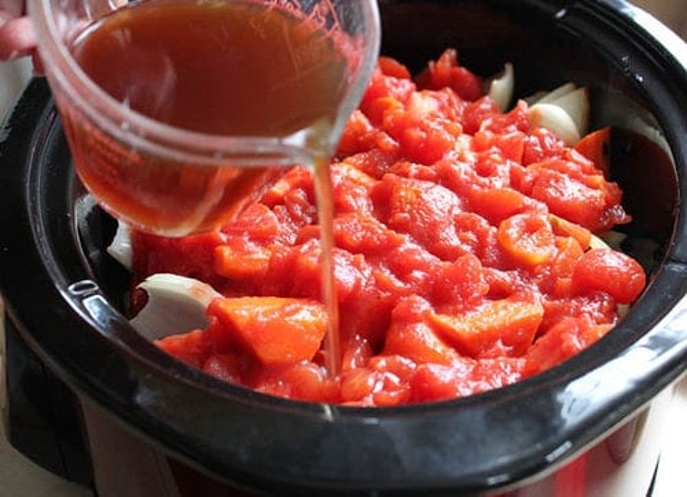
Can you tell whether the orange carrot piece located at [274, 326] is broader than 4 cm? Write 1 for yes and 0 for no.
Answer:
0
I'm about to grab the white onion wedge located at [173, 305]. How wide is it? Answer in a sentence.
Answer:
I'd put it at 2.6 cm.
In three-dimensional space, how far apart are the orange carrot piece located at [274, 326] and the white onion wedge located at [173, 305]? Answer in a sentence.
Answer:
It comes to 6.0 cm.
